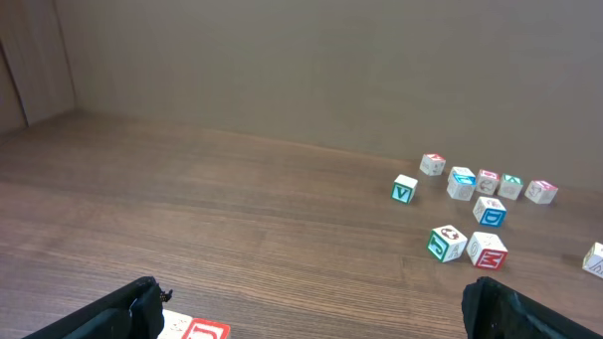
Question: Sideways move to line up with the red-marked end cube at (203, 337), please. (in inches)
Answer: Left 3.3 in.

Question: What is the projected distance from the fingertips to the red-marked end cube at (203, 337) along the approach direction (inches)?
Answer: 3.4 in.

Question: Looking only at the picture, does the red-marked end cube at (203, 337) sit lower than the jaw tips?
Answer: Yes.

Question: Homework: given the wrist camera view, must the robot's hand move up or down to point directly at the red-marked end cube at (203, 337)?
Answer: Down.

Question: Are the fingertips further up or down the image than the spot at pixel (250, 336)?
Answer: Up.

